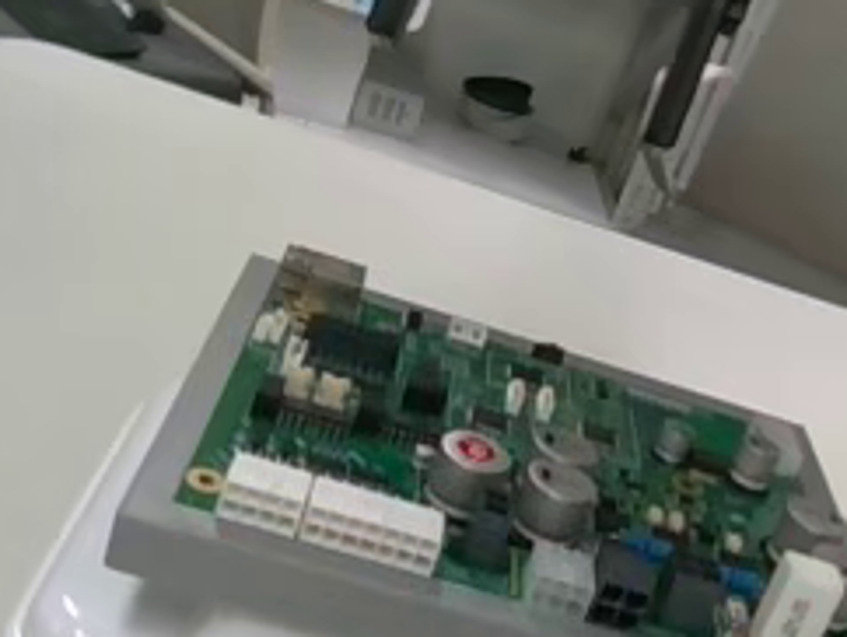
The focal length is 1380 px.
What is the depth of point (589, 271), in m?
1.004
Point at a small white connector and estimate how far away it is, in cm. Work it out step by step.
Pixel: (250, 491)
Endpoints: (226, 485), (304, 506)
Apparent span = √((304 − 226)² + (506 − 485)²) = 81 px
Real span ≈ 1.8 cm
Distance from the camera = focal length × real span / apparent span = 1380 × 1.8 / 81 = 30.7 cm
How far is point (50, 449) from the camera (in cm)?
57.3
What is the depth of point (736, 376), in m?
0.914
